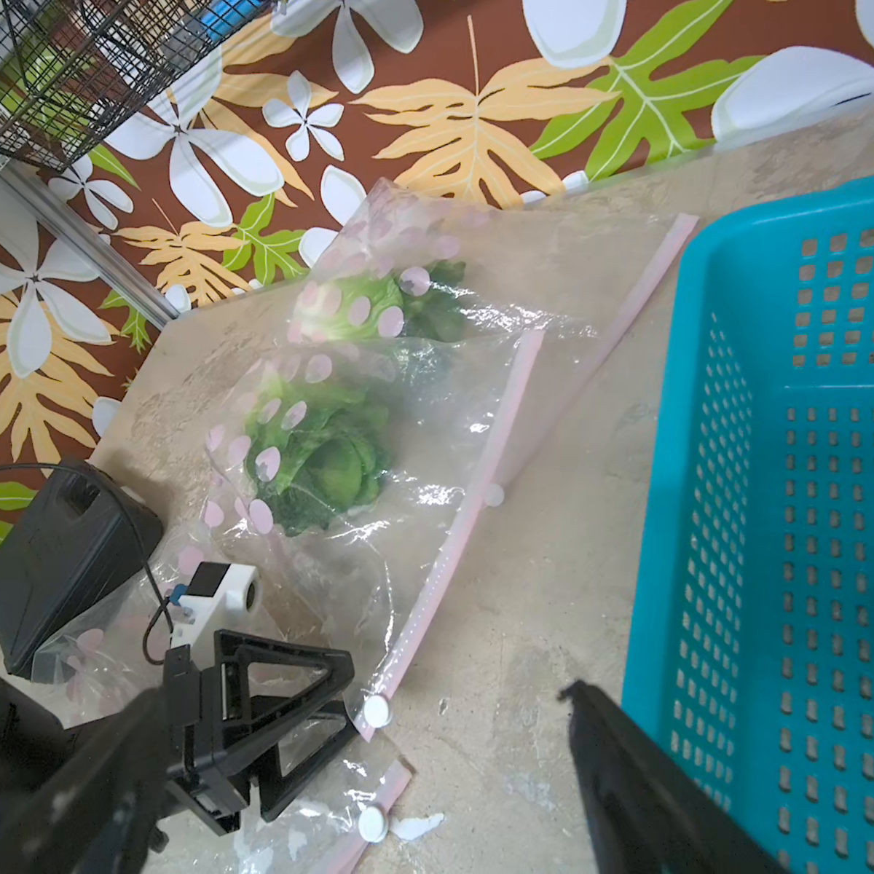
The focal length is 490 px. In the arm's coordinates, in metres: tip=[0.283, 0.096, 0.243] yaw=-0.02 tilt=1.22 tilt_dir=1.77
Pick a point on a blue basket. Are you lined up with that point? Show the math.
Blue basket: at (851, 296)
Where the gripper would land if lowered vertically: (603, 817)
Gap right in the picture ~ 0.190 m
Gap up in the picture ~ 0.194 m
Picture right, in the arm's axes = (cos(yaw), sin(yaw)) = (cos(-0.02), sin(-0.02)) = (1.000, -0.020)
Picture up, in the arm's axes = (-sin(yaw), cos(yaw)) = (0.020, 1.000)
Move = gap right * picture right + gap up * picture up = 0.190 * (1.000, -0.020) + 0.194 * (0.020, 1.000) = (0.194, 0.190) m
Goal = tip + move = (0.283, 0.096) + (0.194, 0.190) = (0.477, 0.286) m
Distance to move = sqrt(0.194**2 + 0.190**2) = 0.272 m
Lined up (within 0.02 m)? 0.272 >= 0.02, so no
